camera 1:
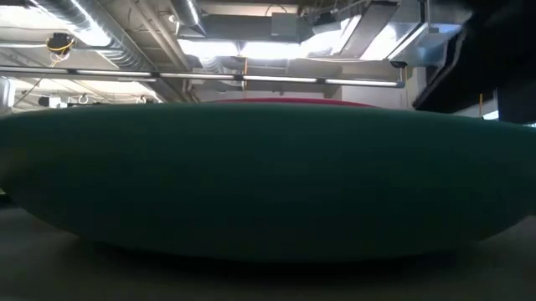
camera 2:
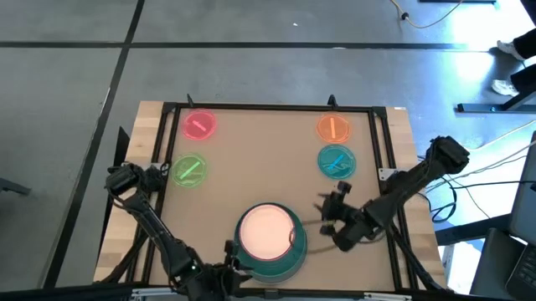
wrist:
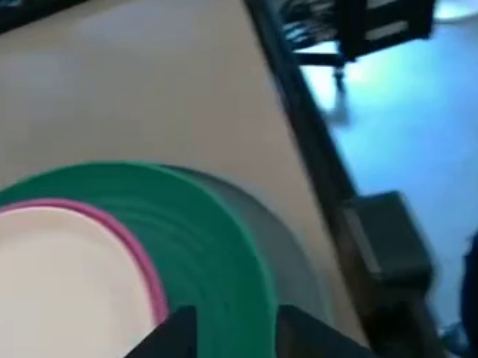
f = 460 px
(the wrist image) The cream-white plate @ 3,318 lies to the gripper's left.
